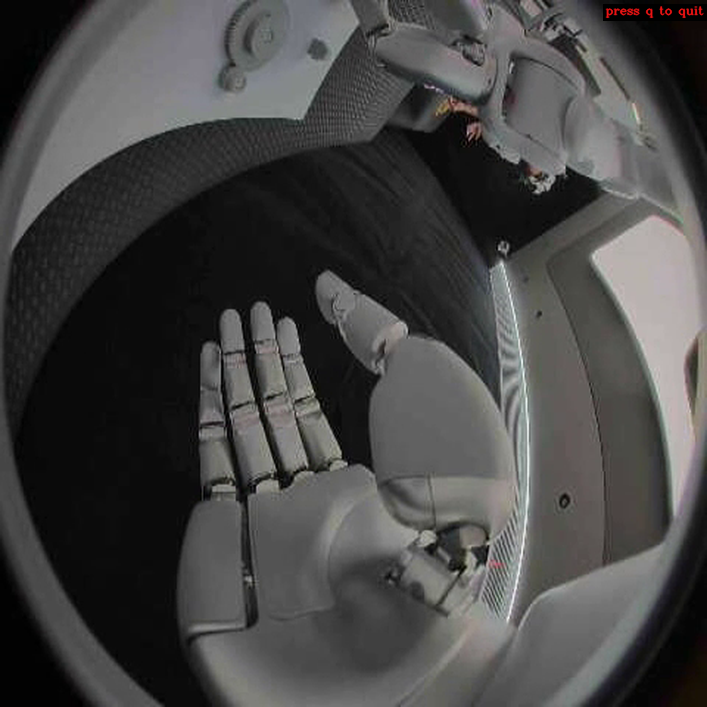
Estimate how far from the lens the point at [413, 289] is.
about 94.6 cm
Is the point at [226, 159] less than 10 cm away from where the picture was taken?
nope
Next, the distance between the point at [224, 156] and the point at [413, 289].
about 91.8 cm
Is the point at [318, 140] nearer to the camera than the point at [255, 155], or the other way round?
the point at [255, 155]
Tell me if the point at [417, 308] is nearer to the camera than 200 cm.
yep
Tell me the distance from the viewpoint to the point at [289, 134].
about 23.0 cm
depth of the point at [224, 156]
about 16.2 cm
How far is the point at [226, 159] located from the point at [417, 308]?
about 90.2 cm
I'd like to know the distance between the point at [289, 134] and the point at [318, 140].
about 10.9 cm
